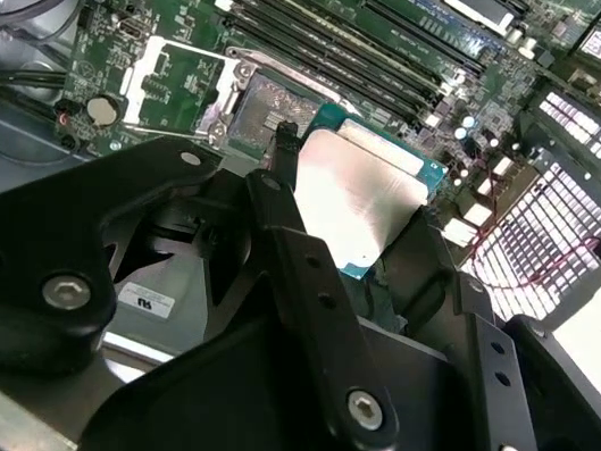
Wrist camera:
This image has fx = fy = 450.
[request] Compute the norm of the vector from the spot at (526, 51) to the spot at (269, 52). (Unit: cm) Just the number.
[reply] 15.3
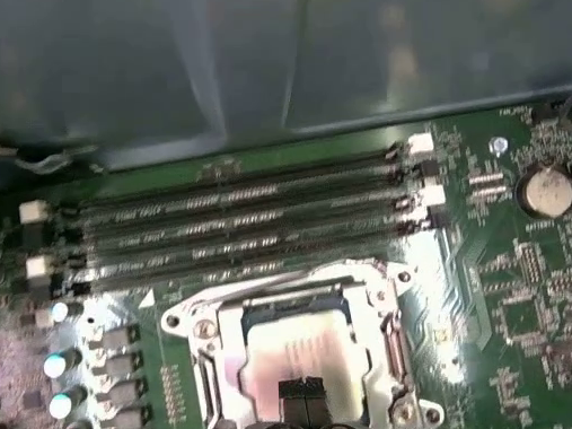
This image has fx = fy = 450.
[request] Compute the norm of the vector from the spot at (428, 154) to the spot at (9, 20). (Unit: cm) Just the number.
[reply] 14.0
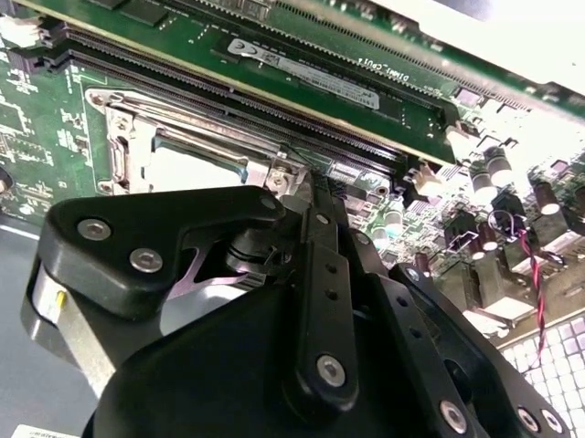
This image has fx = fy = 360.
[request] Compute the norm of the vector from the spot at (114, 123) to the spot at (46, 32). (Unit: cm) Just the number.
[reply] 4.1
